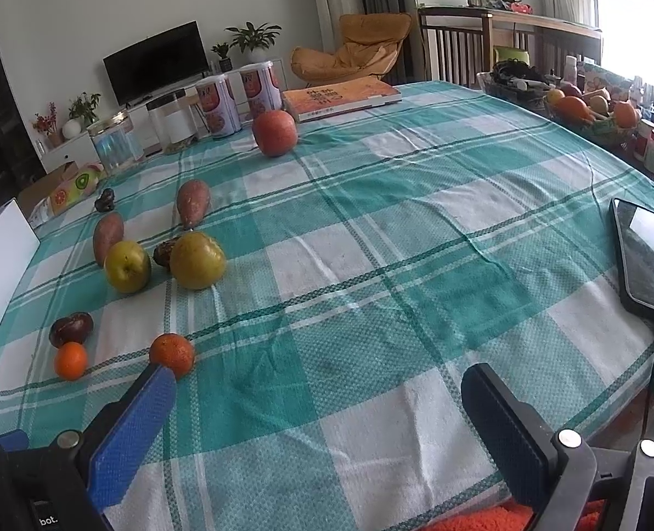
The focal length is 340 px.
How far into the scene is the spot at x=503, y=79, counting from the camera in centimetres? -> 72.0 cm
Any red apple in view? Answer yes or no. -> Yes
How far away does the spot at x=465, y=156 sit from the point where this was shot in centimetres? -> 38.9 cm
